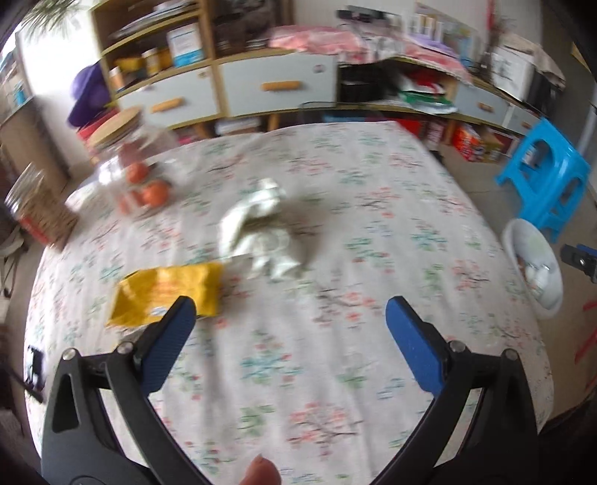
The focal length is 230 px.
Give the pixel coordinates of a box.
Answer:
[41,212]

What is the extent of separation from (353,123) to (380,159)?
0.375ft

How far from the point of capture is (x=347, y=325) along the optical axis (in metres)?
0.18

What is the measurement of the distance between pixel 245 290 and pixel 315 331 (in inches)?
2.94

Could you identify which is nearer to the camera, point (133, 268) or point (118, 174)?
point (118, 174)

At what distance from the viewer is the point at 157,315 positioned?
181mm

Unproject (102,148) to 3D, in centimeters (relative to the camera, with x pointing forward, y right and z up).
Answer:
(18.7, -22.1, 10.2)

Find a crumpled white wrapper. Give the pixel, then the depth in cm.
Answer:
(260,227), 21.4 cm

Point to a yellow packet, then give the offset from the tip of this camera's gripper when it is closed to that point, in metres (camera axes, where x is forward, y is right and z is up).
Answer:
(168, 291), offset (0.065, -0.118, -0.020)

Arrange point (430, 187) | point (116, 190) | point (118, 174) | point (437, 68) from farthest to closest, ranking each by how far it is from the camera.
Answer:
point (437, 68) > point (430, 187) > point (116, 190) > point (118, 174)

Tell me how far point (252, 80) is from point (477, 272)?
742mm

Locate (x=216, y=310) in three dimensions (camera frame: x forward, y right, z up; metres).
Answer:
(0.196, -0.068, -0.070)

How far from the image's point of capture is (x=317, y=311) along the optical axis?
0.638ft

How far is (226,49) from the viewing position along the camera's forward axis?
1.780ft

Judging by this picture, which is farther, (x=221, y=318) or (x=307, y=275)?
(x=307, y=275)

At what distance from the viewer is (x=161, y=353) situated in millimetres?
71

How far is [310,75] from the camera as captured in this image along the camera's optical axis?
0.60m

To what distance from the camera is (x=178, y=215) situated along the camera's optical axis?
0.26m

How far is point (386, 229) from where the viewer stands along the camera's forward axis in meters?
0.24

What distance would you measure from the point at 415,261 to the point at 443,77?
0.99m

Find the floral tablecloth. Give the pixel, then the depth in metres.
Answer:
(298,357), 0.171 metres
